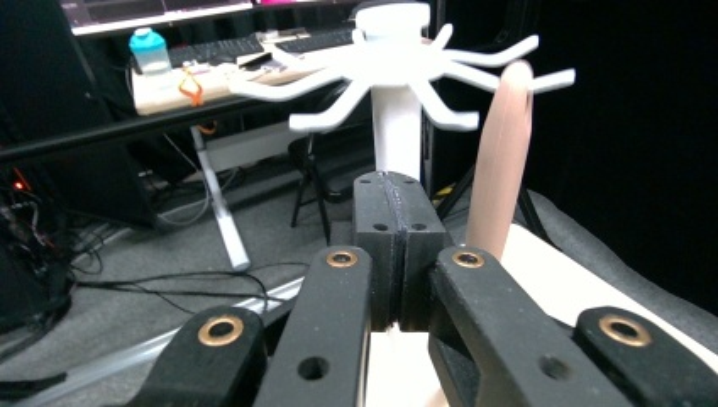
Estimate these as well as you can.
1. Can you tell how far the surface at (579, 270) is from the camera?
Its depth is about 58.9 centimetres.
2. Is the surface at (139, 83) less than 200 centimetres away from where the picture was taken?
yes
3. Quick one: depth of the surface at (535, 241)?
Approximately 64.9 centimetres.
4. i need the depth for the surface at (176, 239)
About 167.1 centimetres from the camera.
